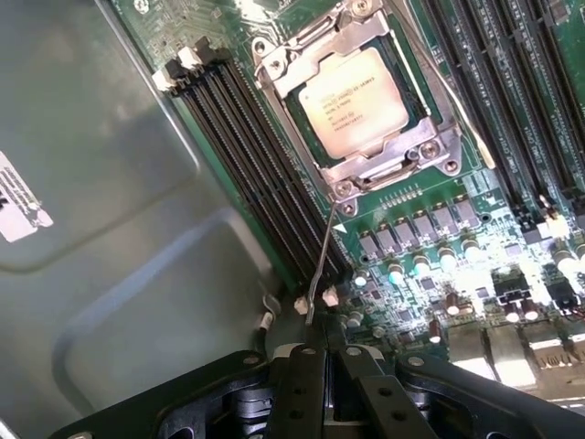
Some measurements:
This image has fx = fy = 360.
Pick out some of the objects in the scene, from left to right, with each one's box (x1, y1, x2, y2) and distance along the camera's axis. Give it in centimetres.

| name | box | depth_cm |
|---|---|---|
| green motherboard | [111, 0, 585, 379] | 16.5 |
| black RAM slot | [173, 49, 350, 285] | 19.3 |
| metal CPU socket bracket | [251, 0, 462, 216] | 15.5 |
| black RAM slot | [422, 0, 536, 231] | 15.3 |
| black RAM slot | [452, 0, 551, 203] | 14.8 |
| black RAM slot | [486, 0, 584, 200] | 14.0 |

